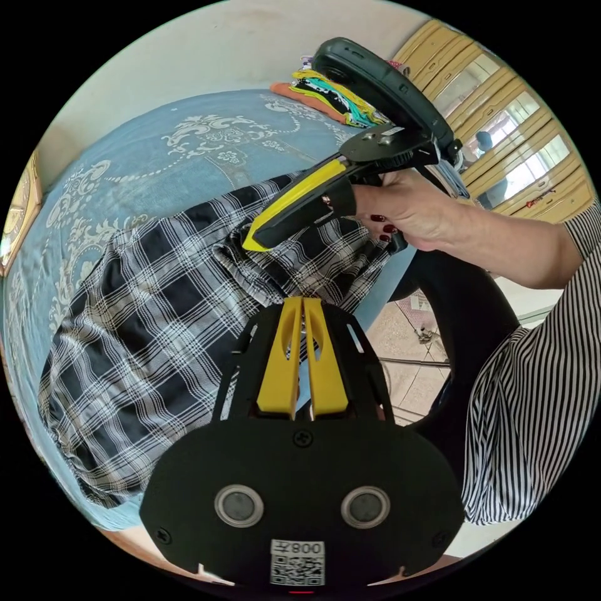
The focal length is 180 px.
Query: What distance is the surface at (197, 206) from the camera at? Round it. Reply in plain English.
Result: The depth is 0.24 m.
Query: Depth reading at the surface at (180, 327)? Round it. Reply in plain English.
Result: 0.20 m, roughly.
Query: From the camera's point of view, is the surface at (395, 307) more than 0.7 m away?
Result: Yes
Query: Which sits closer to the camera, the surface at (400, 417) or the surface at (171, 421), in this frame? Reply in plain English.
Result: The nearer one is the surface at (171, 421).
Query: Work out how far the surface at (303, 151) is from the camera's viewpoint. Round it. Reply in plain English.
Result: Depth: 0.39 m.
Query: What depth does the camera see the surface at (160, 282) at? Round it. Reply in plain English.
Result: Roughly 0.20 m.
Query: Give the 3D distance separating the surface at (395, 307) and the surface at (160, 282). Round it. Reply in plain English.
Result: Straight line: 1.37 m.
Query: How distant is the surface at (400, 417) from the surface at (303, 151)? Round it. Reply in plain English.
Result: I'd say 1.63 m.
